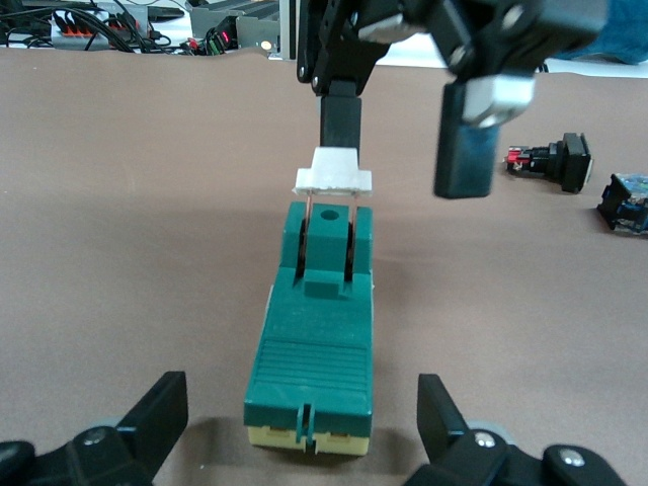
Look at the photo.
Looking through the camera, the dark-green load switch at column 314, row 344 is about 147 millimetres away.
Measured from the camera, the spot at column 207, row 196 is 287 millimetres away.
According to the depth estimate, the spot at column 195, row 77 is 540 millimetres from the camera.
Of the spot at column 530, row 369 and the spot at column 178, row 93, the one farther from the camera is the spot at column 178, row 93.
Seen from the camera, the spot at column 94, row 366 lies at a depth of 170 millimetres.
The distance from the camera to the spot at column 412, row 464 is 142 millimetres.
